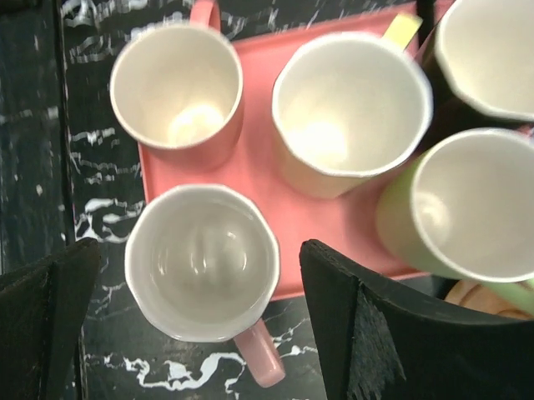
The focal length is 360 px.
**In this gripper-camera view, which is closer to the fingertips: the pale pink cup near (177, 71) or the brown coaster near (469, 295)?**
the pale pink cup

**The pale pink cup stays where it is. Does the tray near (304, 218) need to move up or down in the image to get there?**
up

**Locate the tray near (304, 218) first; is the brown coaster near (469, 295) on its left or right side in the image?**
right

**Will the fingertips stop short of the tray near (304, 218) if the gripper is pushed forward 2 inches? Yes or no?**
yes

